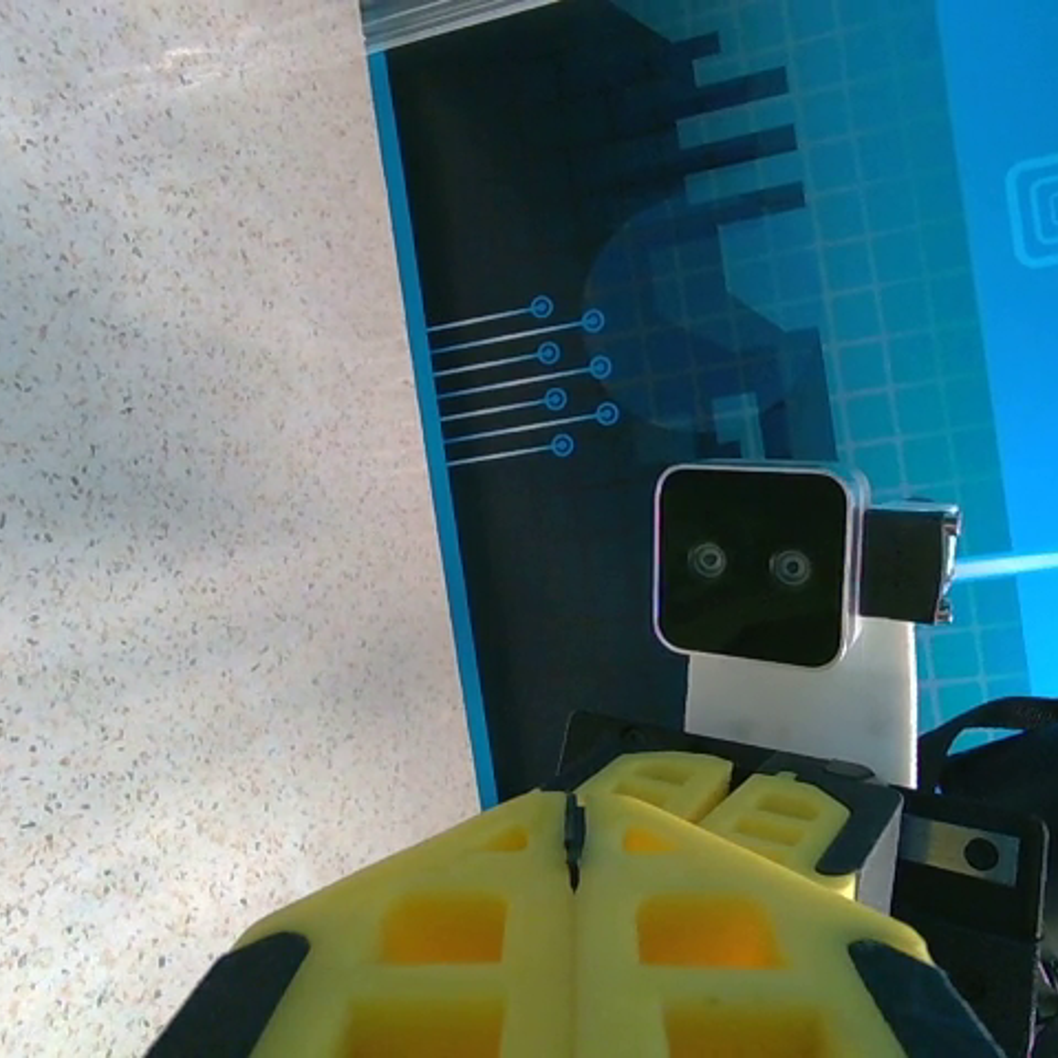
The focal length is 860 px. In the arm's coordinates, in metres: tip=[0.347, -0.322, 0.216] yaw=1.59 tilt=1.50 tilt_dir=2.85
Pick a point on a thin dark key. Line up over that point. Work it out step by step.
Thin dark key: pixel (569, 834)
Going straight down, the gripper lands: left of the image
Offset right in the image ≈ -0.014 m, ignoring height (the point only appears right of the landing spot because of the viewpoint)
Offset up in the image ≈ -0.006 m
Image right, in the arm's axes = (cos(yaw), sin(yaw)) = (cos(1.59), sin(1.59)) = (-0.019, 1.000)
Image up, in the arm's axes = (-sin(yaw), cos(yaw)) = (-1.000, -0.019)
Move = offset right × image right + offset up × image up = -0.014 × (-0.019, 1.000) + (-0.006) × (-1.000, -0.019) = (0.006, -0.014) m
Target = tip + move = (0.347, -0.322) + (0.006, -0.014) = (0.353, -0.336) m
Length of the move = √(0.006² + (-0.014)²) = 0.015 m
Already lined up (within 0.02 m)? 0.015 < 0.02, so yes
